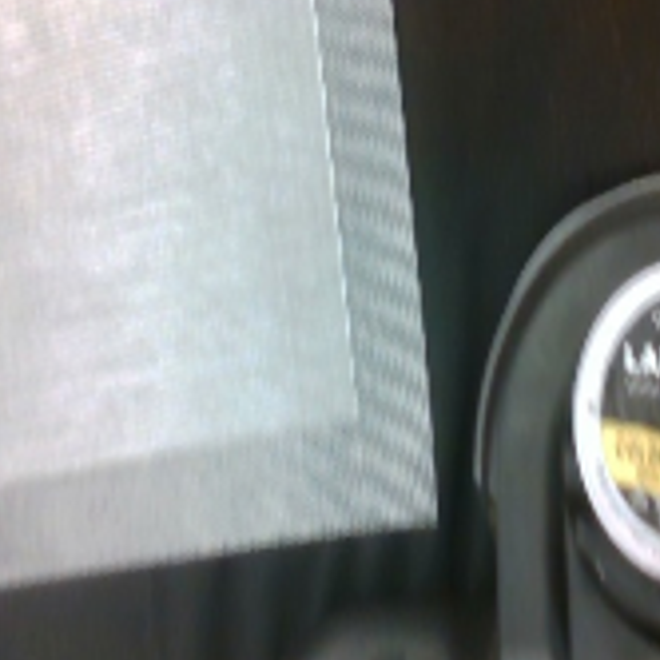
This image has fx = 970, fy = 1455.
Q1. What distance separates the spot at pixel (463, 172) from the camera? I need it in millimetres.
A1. 512 mm.

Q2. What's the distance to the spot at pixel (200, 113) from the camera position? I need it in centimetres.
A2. 55 cm.

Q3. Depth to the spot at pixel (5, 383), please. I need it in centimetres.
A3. 60 cm.

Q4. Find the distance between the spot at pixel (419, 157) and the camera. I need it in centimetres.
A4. 52 cm.

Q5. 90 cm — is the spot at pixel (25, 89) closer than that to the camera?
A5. Yep.

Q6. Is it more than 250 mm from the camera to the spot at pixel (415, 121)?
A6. Yep.

